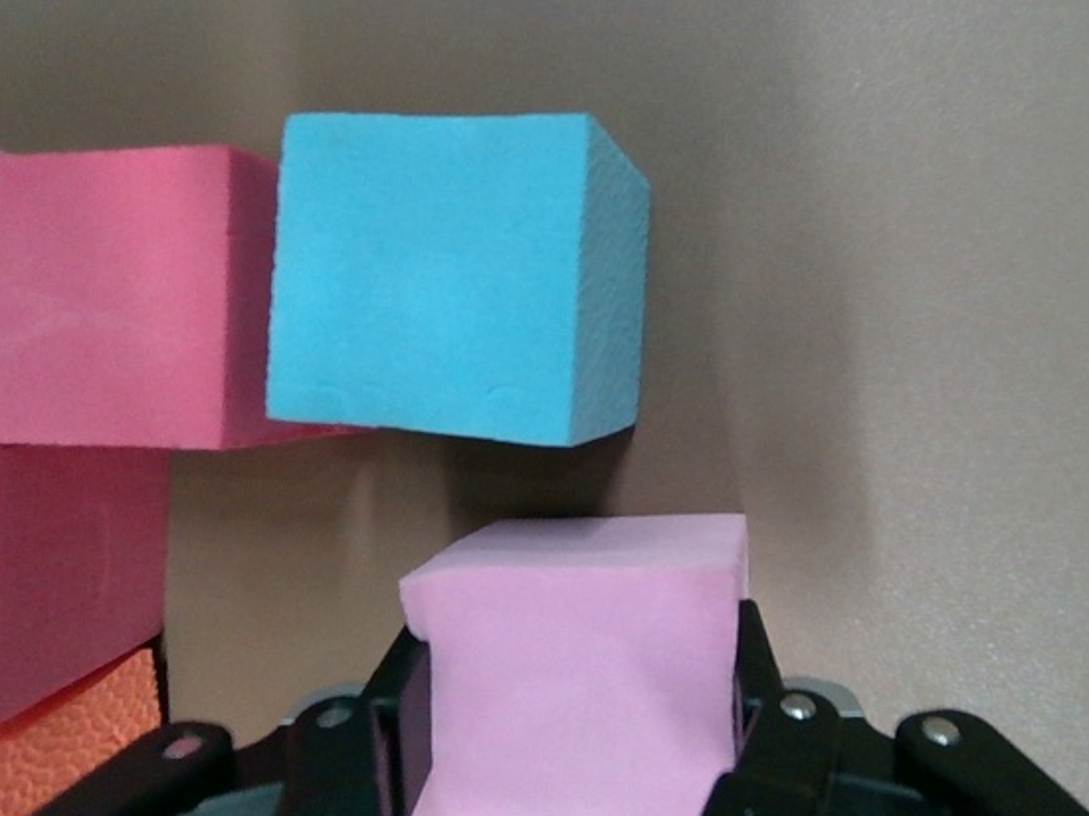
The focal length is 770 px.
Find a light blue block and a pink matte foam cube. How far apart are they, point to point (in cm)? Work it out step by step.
Light blue block: at (460, 274), depth ≈ 13.8 cm
Pink matte foam cube: at (133, 252), depth ≈ 14.9 cm
Offset across the image ≈ 6.8 cm
Depth offset = 14.9 − 13.8 = 1.1 cm
Total distance = √(offset across the image² + depth offset²) = √(6.8² + 1.1²) = 6.9 cm
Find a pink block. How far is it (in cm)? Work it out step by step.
Position in the image: (583, 634)
Edges: (434, 671), (731, 671)
Size in the image = 731 − 434 = 297 px
Physical size ≈ 5.2 cm
Distance = focal length × physical size ÷ size in the image = 770 × 5.2 ÷ 297 = 13.5 cm
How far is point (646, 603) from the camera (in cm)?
12.8
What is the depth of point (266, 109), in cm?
21.3
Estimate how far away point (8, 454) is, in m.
0.161
